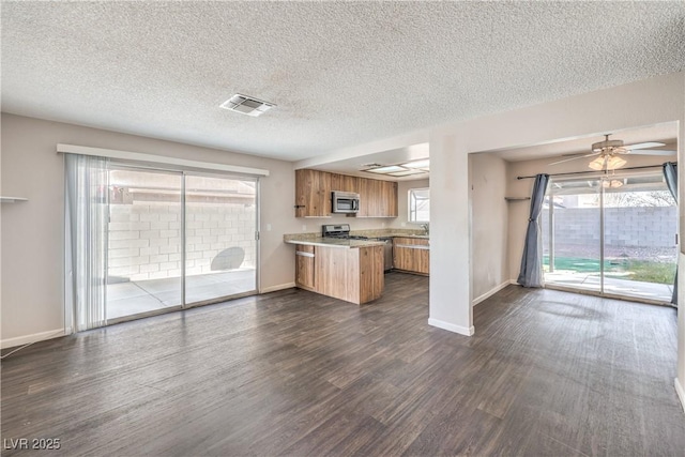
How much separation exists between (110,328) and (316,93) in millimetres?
3793

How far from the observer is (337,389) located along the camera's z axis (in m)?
2.24

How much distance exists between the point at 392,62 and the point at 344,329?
2840 mm

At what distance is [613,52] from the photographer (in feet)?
6.21

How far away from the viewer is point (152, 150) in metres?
3.91

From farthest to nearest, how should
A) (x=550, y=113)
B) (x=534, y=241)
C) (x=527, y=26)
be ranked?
(x=534, y=241)
(x=550, y=113)
(x=527, y=26)

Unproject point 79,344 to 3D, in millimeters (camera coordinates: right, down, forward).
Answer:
(-2877, 1266, 3082)

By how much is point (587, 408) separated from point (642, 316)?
294 centimetres

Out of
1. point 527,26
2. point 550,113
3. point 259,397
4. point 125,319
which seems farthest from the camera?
point 125,319

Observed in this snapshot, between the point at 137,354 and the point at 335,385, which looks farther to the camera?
the point at 137,354

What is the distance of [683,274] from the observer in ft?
6.86

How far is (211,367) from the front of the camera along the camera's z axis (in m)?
2.58

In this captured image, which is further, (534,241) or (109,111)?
(534,241)

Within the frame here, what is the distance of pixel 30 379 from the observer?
2.38m

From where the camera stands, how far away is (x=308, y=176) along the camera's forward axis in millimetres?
5590

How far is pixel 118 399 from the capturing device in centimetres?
212

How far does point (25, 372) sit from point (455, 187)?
15.0 ft

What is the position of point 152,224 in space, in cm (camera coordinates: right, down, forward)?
(-271, -6, 401)

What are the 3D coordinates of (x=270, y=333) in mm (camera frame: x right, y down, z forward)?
(-859, 1247, 3348)

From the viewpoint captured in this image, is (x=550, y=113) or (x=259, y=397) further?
(x=550, y=113)

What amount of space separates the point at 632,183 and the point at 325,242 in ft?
16.8

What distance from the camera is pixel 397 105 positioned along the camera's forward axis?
2.80m

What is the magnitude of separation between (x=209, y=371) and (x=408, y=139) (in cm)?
345
